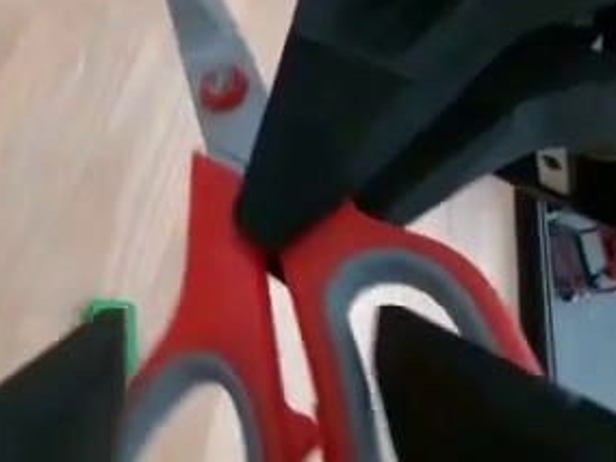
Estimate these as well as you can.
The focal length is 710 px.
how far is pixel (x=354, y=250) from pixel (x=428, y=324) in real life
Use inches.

They're about 0.8 inches apart.

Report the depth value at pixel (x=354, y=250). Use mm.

Looks like 116 millimeters.

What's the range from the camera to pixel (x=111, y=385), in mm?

Pixel (x=111, y=385) sits about 85 millimeters away.

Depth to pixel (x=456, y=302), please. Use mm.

Maybe 117 millimeters.

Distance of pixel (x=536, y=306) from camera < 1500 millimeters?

yes

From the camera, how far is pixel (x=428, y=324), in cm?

That's 10.2 centimeters.

